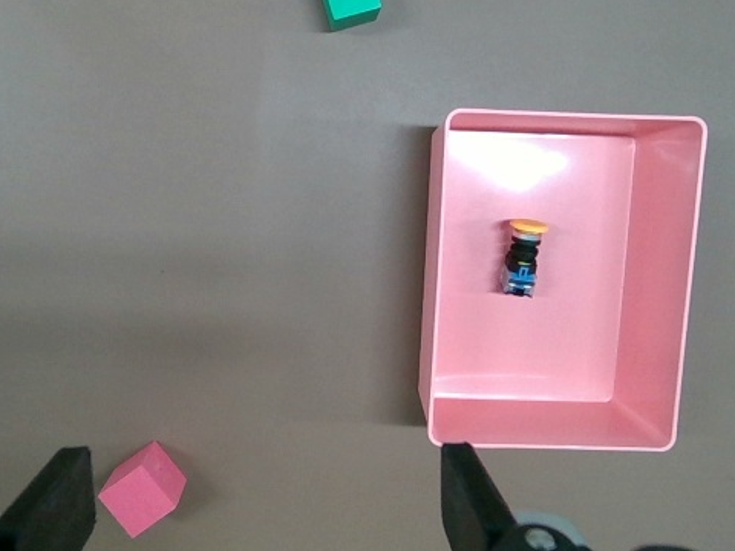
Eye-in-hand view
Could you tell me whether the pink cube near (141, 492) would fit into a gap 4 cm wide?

no

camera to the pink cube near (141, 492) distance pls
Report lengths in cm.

Around 61.6 cm.

